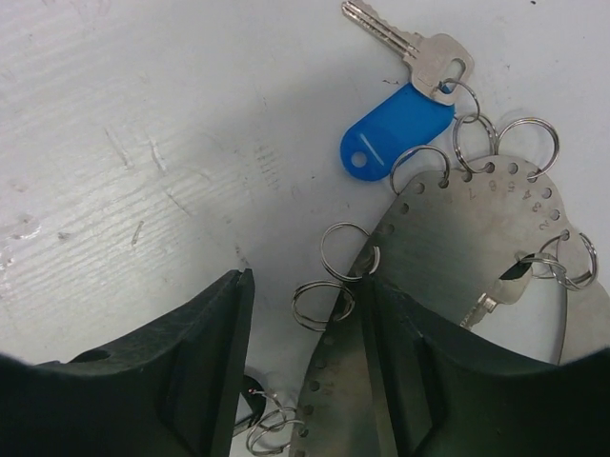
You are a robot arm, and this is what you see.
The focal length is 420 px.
Operator: what's the real distance the spot at x=258, y=214 to the spot at x=477, y=243
A: 88 millimetres
B: 46 millimetres
Robot: A
Operator: Range to the spot at x=480, y=92?
A: 109 millimetres
B: 157 millimetres
Robot: B
Operator: Checking: how far is the spot at x=535, y=26 from my camera right now?
A: 156 millimetres
B: 244 millimetres
C: 100 millimetres
D: 64 millimetres
Robot: A
Operator: The spot at x=480, y=92 and the spot at x=353, y=227: distance?
A: 71 millimetres
B: 41 millimetres
Robot: A
Operator: Length of the straight line joining the spot at x=543, y=197 and the spot at x=535, y=26?
A: 104 millimetres
B: 67 millimetres
Robot: B
Operator: Compute the depth of the spot at x=258, y=214 in camera coordinates.
A: 79 millimetres
B: 151 millimetres
Robot: B
Operator: For this image, determine the depth of the spot at x=353, y=227.
A: 700 millimetres
B: 331 millimetres
C: 157 millimetres
Robot: C
Operator: Looking at this photo, what's the depth of the spot at x=477, y=243?
A: 76 millimetres
B: 112 millimetres
C: 164 millimetres
Robot: C
